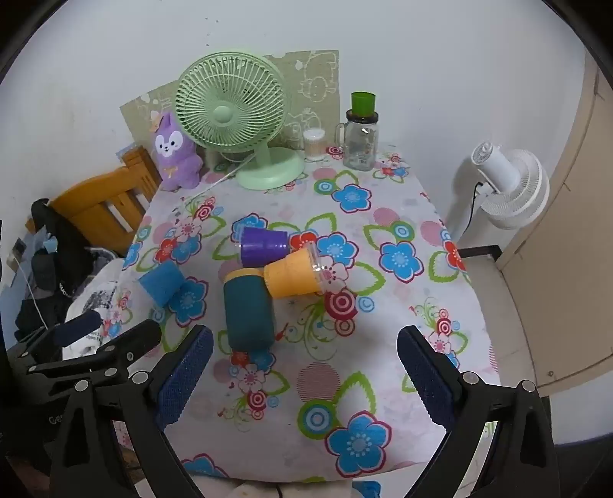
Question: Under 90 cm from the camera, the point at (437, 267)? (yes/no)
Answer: yes

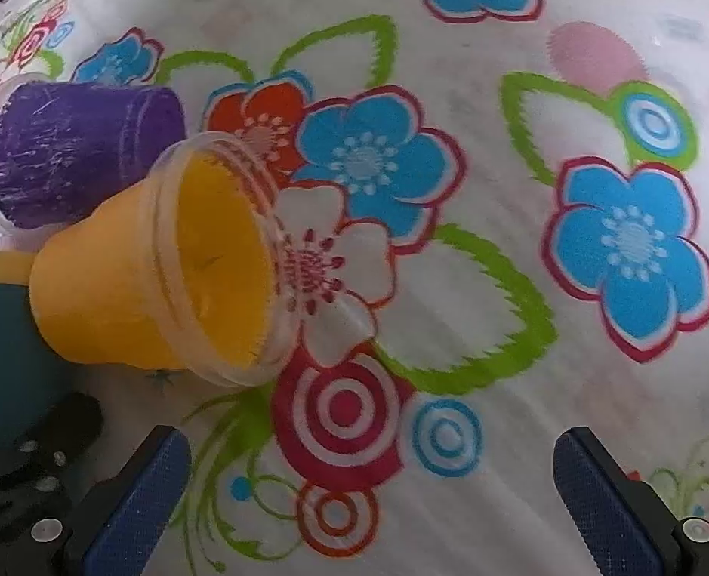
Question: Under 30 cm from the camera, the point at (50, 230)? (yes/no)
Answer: yes

